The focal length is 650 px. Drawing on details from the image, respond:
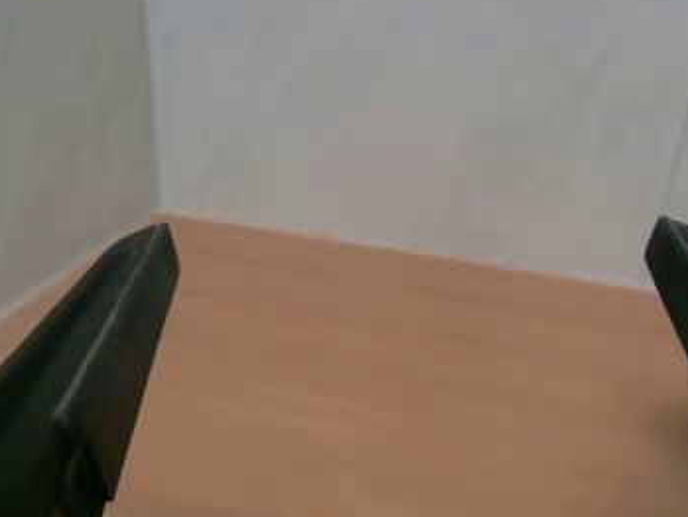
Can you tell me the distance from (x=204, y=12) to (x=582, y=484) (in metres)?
0.761

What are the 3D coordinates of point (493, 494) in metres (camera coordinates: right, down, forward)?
(0.132, 0.208, 0.553)

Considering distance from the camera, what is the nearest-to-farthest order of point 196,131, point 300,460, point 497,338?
point 300,460
point 497,338
point 196,131

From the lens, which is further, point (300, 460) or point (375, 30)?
point (375, 30)

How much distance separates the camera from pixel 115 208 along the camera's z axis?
97.4 cm

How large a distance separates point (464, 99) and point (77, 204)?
1.786 feet

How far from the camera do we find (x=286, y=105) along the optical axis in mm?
928

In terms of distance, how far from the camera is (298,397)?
0.649 m

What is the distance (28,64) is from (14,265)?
0.242m

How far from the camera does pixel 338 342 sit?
2.423ft

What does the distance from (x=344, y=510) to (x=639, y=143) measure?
1.982 feet

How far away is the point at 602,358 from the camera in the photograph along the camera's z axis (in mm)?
741

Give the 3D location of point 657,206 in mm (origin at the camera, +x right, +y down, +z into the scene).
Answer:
(421, -70, 839)

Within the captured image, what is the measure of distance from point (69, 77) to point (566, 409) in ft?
2.366

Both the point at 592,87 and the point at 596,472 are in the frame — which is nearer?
the point at 596,472

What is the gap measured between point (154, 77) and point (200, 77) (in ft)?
0.243

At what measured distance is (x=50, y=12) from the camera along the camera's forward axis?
772 mm

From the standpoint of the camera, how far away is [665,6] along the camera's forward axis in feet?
2.448

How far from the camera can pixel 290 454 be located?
0.582 metres

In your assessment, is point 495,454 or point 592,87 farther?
point 592,87

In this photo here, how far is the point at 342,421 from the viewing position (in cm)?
62.4

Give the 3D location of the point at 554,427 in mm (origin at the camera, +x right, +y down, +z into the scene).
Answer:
(214, 171, 633)

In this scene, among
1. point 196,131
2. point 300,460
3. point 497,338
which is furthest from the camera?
point 196,131
